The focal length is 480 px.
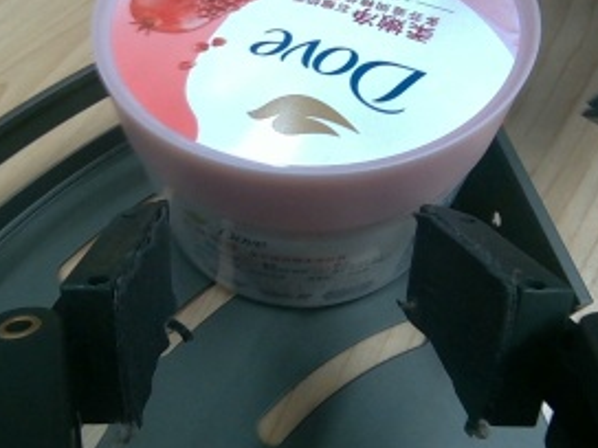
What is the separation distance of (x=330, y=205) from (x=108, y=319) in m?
0.046

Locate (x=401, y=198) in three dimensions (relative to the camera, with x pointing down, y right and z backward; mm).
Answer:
(-5, 20, -98)

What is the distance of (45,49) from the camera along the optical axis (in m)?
0.201

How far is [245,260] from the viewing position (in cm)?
12.0

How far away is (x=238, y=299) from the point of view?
5.75 inches

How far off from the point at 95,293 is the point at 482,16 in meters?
0.094

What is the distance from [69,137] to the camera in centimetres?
16.3

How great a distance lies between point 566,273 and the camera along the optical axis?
97 mm

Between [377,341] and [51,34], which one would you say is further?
[51,34]

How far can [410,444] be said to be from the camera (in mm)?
128

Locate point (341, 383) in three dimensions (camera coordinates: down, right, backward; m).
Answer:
(0.045, 0.012, -0.135)

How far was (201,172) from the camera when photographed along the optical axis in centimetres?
8.9

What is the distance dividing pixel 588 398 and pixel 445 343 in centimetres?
2.7

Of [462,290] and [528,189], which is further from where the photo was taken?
[528,189]

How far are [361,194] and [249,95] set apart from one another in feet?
0.095

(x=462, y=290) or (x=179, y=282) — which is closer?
(x=462, y=290)

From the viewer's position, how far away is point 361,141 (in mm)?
88

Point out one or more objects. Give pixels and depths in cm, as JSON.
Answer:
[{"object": "tub", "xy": [317, 93], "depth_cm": 9.3}]
